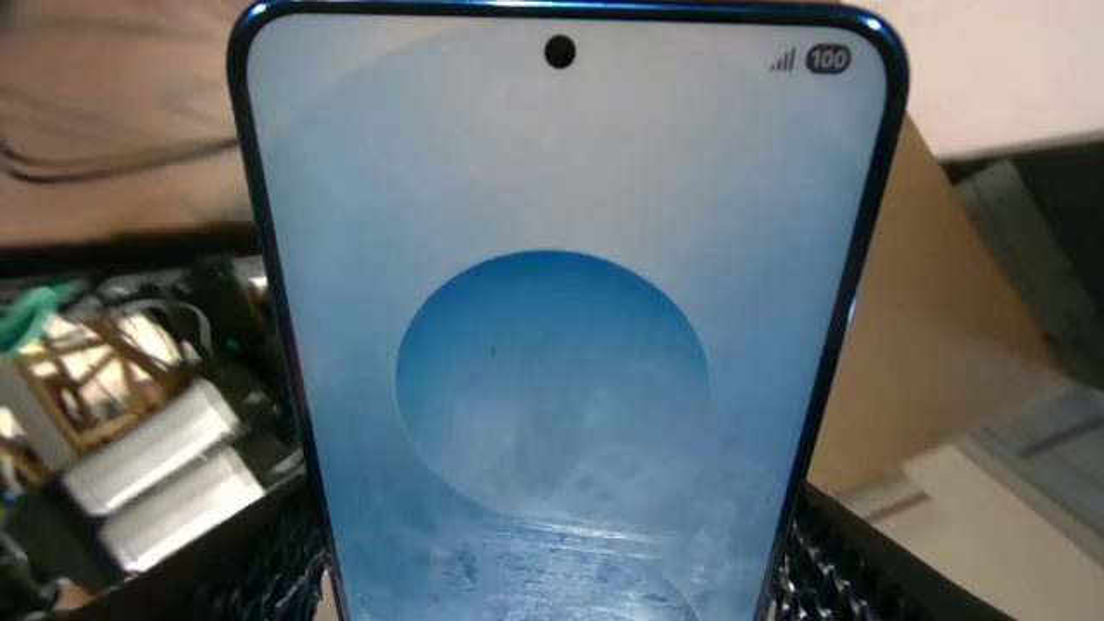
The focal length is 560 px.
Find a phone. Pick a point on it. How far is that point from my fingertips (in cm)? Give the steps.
Where the fingertips would meet: at (551, 509), depth ≈ 9.5 cm
Phone: at (570, 181), depth ≈ 6.5 cm
Forward = object depth − fingertip depth = 6.5 − 9.5 = -3.0 cm
Right of the fingertips ≈ 0.3 cm
Down from the fingertips ≈ -4.9 cm
Straight-line distance = √(forward² + right² + down²) = √((-3.0)² + 0.3² + (-4.9)²) = 5.8 cm
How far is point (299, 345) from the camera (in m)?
0.075
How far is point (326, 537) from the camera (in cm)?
8.9
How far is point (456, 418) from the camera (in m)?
0.079
